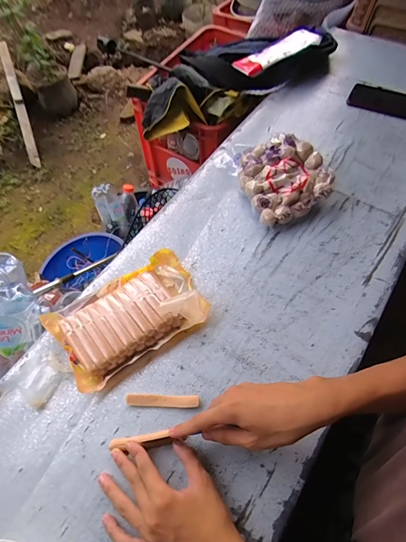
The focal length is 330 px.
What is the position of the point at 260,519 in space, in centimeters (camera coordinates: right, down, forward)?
(6.6, 28.5, 34.7)

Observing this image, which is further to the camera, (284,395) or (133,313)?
(133,313)

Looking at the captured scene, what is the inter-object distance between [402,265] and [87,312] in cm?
49.8

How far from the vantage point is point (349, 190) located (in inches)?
24.25

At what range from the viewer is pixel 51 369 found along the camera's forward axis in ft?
1.496

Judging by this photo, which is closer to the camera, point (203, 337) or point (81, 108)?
point (203, 337)

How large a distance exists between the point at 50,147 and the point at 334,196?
2175 mm

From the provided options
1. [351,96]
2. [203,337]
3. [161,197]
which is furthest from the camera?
[161,197]

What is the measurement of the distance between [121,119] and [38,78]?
0.528 metres

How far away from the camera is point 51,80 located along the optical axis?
2228 millimetres

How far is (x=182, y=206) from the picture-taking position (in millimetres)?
615

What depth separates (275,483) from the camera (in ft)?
1.197

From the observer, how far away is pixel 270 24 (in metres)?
0.980

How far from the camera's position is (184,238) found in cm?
57.9

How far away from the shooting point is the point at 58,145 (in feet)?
7.482

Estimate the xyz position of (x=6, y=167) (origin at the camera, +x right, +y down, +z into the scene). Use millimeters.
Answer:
(-1230, -636, 2199)

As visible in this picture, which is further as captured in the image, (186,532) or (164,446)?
(164,446)

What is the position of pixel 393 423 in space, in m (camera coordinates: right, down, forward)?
(0.227, 0.181, 0.363)

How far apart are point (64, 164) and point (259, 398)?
2.183 meters

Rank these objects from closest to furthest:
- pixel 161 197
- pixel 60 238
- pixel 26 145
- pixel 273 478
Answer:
pixel 273 478
pixel 161 197
pixel 60 238
pixel 26 145

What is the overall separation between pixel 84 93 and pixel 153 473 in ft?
8.503

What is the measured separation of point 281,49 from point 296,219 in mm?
470

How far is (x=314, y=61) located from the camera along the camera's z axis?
0.784m
